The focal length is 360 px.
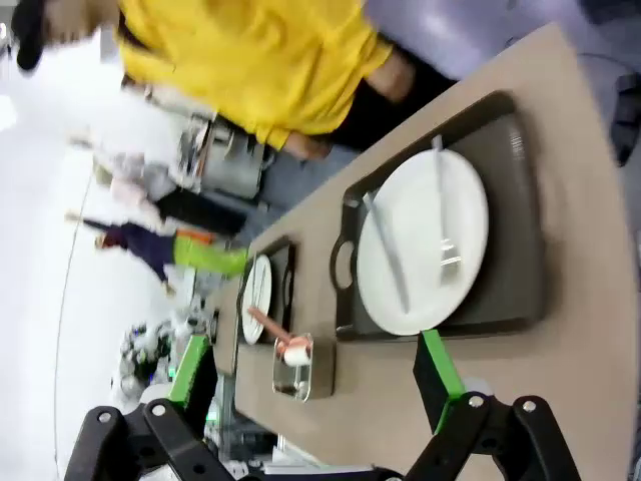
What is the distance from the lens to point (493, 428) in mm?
88

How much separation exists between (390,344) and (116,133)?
5.130 meters

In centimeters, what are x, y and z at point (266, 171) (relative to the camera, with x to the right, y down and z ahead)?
(-66.7, -92.0, 437.7)

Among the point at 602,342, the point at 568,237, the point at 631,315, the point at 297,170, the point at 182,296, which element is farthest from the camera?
the point at 182,296

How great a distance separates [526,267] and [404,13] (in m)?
2.576

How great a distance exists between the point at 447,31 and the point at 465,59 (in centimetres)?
32.2

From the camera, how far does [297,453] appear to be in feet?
3.243

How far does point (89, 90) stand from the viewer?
12.770 ft

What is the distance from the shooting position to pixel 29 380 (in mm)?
3319

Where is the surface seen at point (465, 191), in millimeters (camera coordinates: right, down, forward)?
(179, -69, 428)

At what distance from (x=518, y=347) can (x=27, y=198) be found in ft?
17.633

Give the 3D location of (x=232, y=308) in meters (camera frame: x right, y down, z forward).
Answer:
(-0.541, 0.374, 2.167)

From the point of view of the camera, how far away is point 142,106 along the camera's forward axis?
4.260 m

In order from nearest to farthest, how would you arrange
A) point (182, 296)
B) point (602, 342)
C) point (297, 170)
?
1. point (602, 342)
2. point (297, 170)
3. point (182, 296)

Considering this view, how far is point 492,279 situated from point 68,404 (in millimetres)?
5010

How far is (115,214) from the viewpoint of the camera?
4.246m

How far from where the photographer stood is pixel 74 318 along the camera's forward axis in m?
3.808

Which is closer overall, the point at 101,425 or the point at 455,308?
the point at 101,425

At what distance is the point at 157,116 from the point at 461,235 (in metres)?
4.955

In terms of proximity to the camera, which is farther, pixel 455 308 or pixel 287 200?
pixel 287 200

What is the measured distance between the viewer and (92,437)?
74 mm

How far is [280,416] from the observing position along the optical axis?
0.813 metres

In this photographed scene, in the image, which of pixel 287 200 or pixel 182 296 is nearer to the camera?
pixel 287 200
